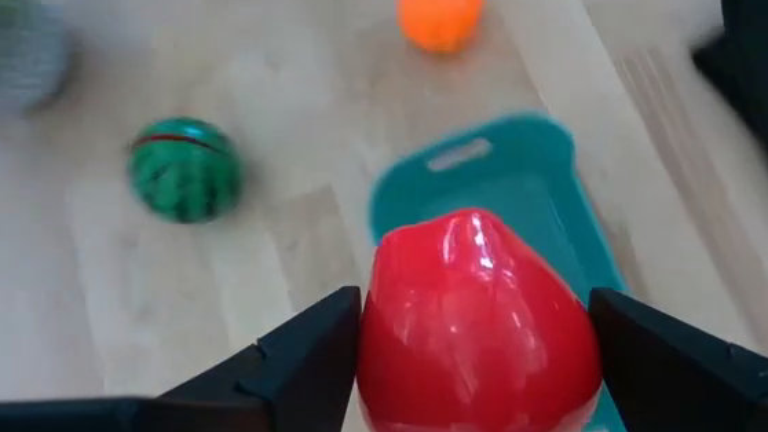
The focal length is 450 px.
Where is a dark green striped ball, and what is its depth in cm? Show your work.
Position in the image: (185, 167)
Edges: (185, 119), (185, 222)
Apparent size = 222 − 119 = 103 px
Real size ≈ 5.7 cm
Distance from the camera = focal length × real size / apparent size = 450 × 5.7 / 103 = 24.9 cm
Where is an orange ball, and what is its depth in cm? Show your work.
Position in the image: (439, 4)
Edges: (398, 17), (479, 17)
Apparent size = 479 − 398 = 81 px
Real size ≈ 4.7 cm
Distance from the camera = focal length × real size / apparent size = 450 × 4.7 / 81 = 26.1 cm
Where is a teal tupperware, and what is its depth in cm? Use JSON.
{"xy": [500, 168], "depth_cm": 24.0}
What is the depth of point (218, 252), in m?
0.282
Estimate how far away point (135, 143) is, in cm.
23.7
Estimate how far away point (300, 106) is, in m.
0.286
